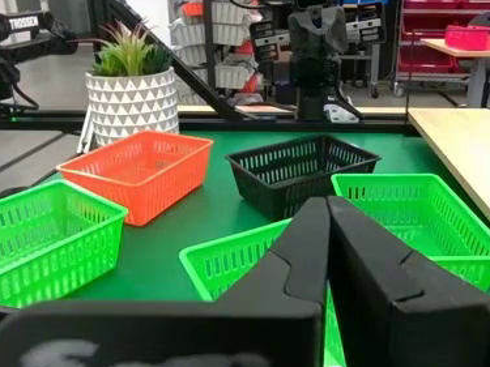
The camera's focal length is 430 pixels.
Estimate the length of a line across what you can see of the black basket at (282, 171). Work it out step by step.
True span ≈ 16.4 cm
Edge pixels: (239, 190), (379, 157)
Apparent span = √((379 - 239)² + (190 - 157)²) = 144 px
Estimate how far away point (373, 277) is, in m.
0.067
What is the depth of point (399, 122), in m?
0.759
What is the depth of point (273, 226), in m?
0.344
